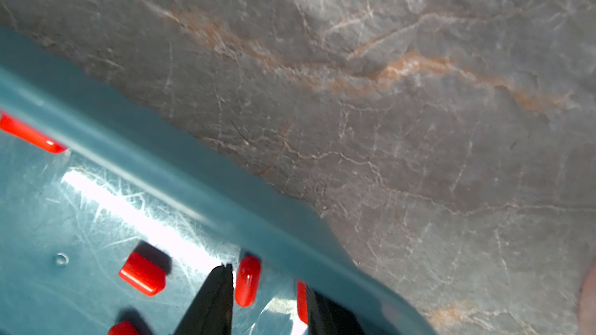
Prompt: what is distance of the tiny red plastic sleeve at (142, 274) to the camera
Roughly is fine. Don't use digits.
Response: Four inches

